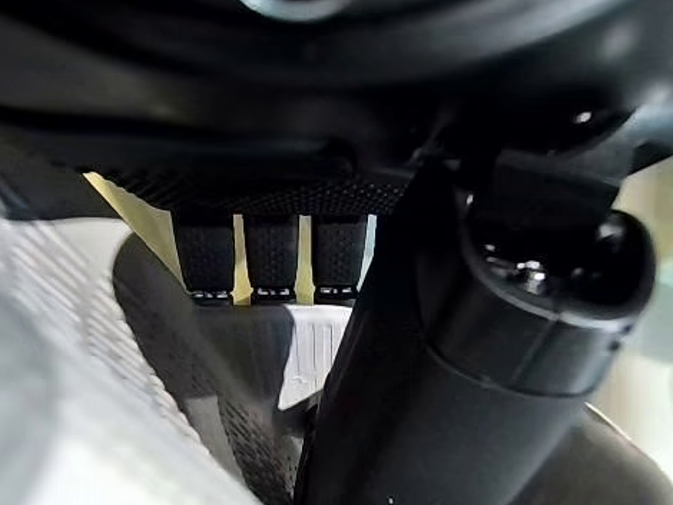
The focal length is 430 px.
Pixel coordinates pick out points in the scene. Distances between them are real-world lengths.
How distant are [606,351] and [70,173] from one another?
4.70 inches

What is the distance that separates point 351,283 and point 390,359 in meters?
0.082

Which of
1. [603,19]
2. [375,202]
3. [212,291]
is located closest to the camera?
[603,19]

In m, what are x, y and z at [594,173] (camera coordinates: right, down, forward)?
(0.028, -0.008, 0.050)

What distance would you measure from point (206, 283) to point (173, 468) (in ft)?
0.260

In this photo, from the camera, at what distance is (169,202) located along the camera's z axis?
0.266 ft

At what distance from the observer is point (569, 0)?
43 mm

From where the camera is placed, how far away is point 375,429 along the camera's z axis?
6.3 cm

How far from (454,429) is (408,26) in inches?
1.90

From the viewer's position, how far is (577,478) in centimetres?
9.0

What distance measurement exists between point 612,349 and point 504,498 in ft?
0.103

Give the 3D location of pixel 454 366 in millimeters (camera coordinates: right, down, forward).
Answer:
(15, 14, 53)

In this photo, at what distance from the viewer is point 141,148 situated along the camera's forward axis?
5.9 centimetres

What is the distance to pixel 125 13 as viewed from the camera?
1.73 inches

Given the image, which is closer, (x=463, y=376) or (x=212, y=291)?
(x=463, y=376)

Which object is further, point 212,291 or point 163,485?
point 212,291

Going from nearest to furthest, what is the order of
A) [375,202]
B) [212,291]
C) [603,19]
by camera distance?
[603,19], [375,202], [212,291]

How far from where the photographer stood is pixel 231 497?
0.060 metres

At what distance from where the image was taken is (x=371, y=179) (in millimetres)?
63

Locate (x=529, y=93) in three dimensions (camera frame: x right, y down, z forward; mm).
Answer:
(20, -17, 50)

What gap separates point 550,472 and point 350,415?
0.058 meters

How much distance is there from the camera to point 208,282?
0.131 meters

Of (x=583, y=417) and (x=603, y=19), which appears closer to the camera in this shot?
(x=603, y=19)
